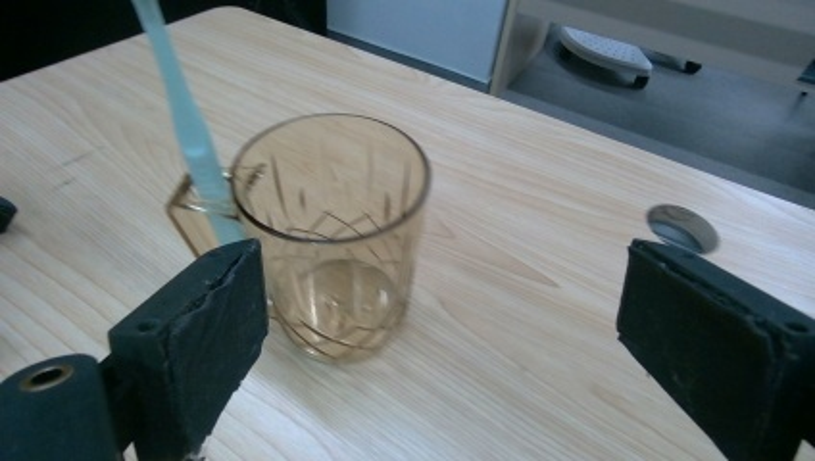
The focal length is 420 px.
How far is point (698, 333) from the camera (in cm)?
7.3
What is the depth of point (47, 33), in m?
1.106
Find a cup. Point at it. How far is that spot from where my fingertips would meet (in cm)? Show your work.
Where the fingertips would meet: at (439, 262), depth: about 11.2 cm
Cup: at (329, 175), depth: about 21.3 cm
Ahead = object depth - fingertip depth = 21.3 - 11.2 = 10.1 cm
Right of the fingertips: about -4.8 cm
Down from the fingertips: about -3.7 cm
Total distance = sqrt(ahead^2 + right^2 + down^2) = sqrt(10.1^2 + (-4.8)^2 + (-3.7)^2) = 11.8 cm
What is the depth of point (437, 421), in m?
0.198
